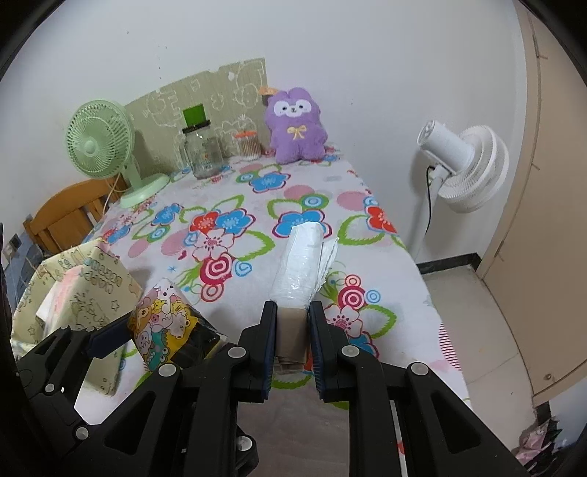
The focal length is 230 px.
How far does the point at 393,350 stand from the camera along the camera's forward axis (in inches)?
6.68

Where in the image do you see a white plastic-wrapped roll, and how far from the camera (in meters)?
(301, 264), 0.128 meters

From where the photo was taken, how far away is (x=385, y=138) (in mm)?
605

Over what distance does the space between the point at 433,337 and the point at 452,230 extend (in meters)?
0.983

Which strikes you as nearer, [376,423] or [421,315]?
[376,423]

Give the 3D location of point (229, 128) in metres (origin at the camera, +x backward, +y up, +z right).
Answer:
(-0.572, 0.358, -0.180)

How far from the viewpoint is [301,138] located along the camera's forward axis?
1.546 ft

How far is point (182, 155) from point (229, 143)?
162 mm

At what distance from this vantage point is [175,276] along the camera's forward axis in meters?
0.273

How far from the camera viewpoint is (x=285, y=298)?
0.119 metres

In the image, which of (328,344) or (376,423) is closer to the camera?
(376,423)

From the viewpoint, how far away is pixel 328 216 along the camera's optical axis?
0.324 metres

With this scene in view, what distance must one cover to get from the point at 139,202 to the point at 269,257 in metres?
0.467

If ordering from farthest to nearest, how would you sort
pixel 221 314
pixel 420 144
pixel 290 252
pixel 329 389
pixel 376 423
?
pixel 420 144, pixel 221 314, pixel 290 252, pixel 329 389, pixel 376 423

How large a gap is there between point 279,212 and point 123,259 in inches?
11.53

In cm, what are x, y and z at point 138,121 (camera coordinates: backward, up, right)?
(-50.0, 40.9, -48.1)

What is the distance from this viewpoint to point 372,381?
0.061 meters

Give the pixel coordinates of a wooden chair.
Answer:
[66, 212]

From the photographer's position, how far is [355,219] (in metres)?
0.312

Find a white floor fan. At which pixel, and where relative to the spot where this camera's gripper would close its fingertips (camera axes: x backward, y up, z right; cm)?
[462, 161], offset (-31.9, 28.1, 46.3)
